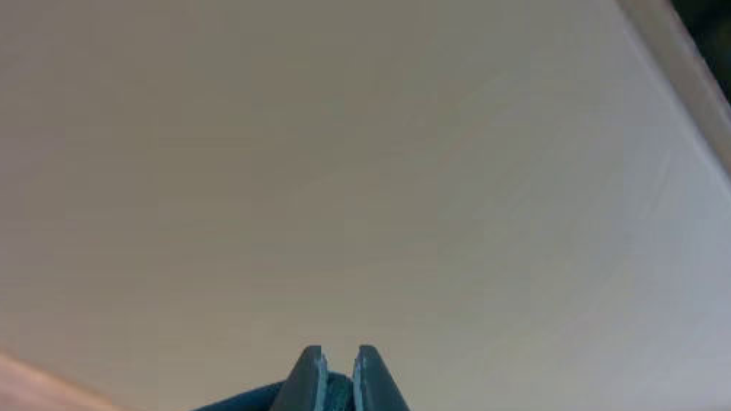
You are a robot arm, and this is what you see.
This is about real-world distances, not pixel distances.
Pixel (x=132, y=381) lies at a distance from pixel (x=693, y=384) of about 0.800 m.
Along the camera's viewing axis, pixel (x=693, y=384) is 0.715 m out.
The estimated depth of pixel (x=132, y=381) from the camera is 0.599 m.
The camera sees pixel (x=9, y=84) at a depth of 0.414 m.
